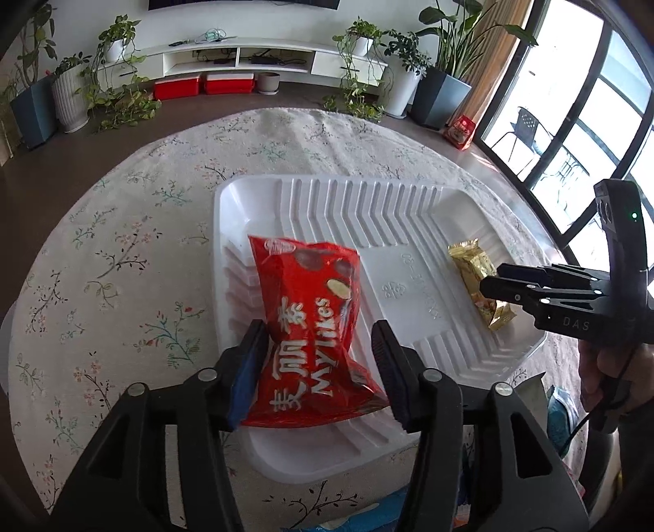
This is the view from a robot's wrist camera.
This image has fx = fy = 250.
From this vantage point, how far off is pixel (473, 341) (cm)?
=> About 17.8 centimetres
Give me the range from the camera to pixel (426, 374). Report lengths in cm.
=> About 7.3 centimetres
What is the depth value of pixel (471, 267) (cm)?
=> About 20.3 centimetres
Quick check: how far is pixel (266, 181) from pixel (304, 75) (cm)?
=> About 198.8 centimetres
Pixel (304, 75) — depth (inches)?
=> About 62.5 inches
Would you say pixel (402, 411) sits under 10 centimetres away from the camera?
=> Yes
